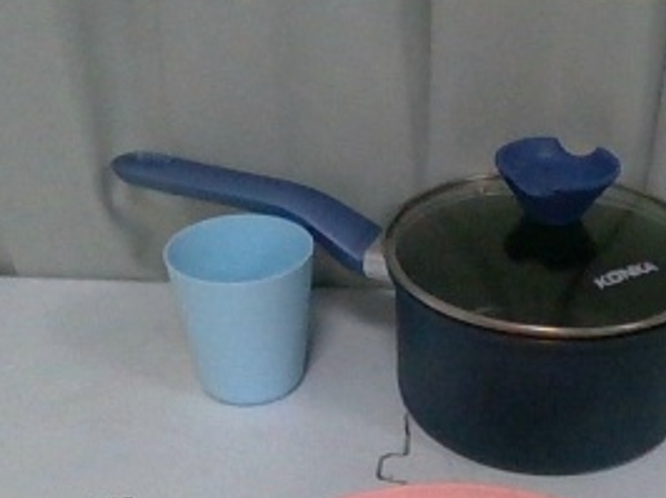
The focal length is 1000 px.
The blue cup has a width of 2.6 in.
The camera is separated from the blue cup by 19.3 in.
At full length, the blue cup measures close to 4.0 in.
